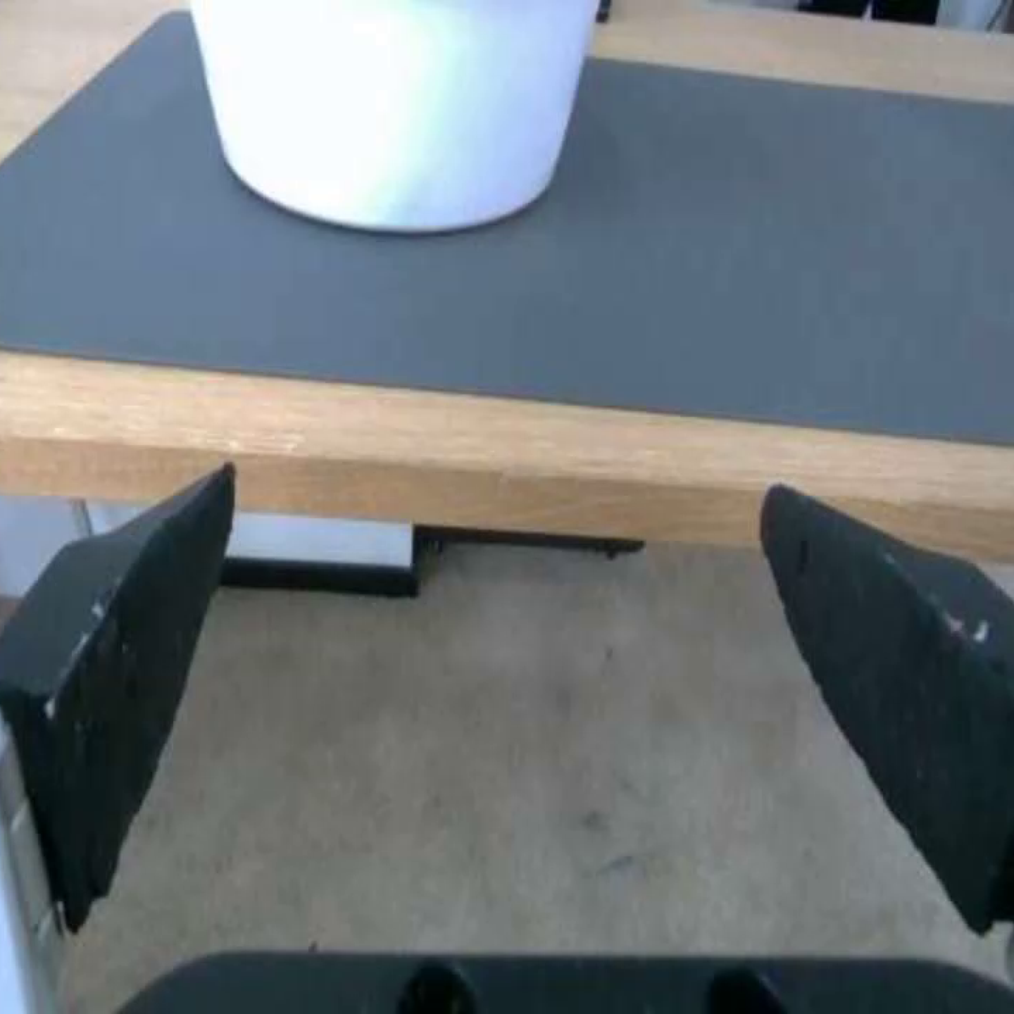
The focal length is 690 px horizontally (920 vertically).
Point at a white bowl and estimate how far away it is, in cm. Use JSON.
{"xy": [375, 114], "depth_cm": 29.3}
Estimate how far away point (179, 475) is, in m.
0.24
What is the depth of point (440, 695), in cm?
115.6
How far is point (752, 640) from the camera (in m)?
1.27
